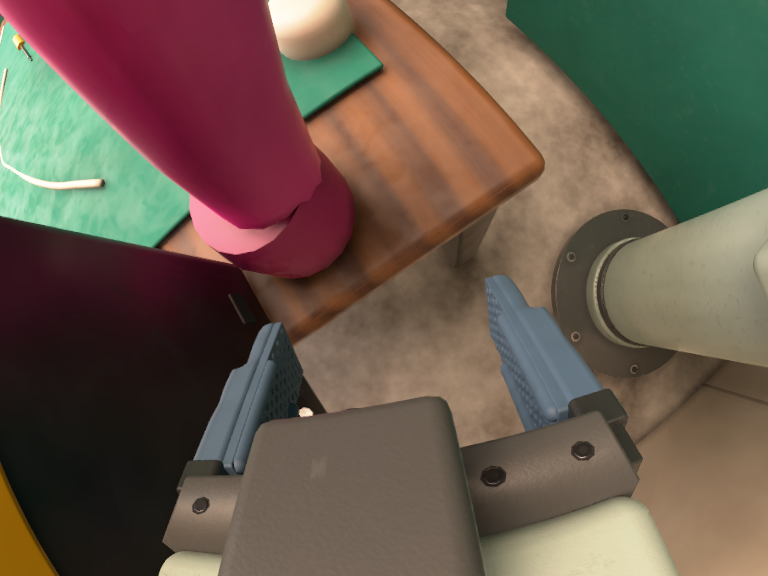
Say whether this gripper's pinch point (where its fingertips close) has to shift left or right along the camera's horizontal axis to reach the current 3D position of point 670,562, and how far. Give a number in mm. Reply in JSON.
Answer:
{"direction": "right", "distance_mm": 42}

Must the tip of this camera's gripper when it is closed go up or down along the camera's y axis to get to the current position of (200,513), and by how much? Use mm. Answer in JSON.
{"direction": "down", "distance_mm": 31}

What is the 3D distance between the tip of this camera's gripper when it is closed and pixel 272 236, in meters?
0.128

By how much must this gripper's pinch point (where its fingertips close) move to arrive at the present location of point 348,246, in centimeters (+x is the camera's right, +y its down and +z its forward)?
(-3.4, -5.5, 18.3)

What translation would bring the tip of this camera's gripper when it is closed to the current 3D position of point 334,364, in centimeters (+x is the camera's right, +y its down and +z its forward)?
(-14.6, 20.6, 92.1)

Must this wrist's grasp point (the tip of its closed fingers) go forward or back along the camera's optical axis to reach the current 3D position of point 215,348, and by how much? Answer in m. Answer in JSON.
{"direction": "forward", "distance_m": 0.075}

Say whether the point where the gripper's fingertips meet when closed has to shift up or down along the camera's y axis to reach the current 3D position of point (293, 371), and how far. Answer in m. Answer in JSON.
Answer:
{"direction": "down", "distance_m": 0.018}

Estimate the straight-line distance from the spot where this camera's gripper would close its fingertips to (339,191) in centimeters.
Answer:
16.8

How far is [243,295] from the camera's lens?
0.317m

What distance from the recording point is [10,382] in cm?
8.6

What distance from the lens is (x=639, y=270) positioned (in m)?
0.645

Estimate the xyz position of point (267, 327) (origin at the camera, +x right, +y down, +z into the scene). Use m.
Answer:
(-0.048, 0.016, 0.151)

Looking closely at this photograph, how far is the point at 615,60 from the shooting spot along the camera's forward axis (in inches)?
26.50

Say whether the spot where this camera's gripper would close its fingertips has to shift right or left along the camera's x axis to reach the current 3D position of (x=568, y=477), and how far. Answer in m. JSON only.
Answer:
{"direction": "right", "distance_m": 0.031}

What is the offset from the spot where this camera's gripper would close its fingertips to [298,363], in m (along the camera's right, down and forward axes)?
(-0.040, 0.017, 0.005)

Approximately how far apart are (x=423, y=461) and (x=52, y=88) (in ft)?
2.831

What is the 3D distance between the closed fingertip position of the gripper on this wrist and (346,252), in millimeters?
193

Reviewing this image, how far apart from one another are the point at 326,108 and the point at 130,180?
10.37 inches

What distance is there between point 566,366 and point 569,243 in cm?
96.9

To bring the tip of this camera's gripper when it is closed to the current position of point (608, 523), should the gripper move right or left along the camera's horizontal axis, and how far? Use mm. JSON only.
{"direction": "right", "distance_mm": 34}
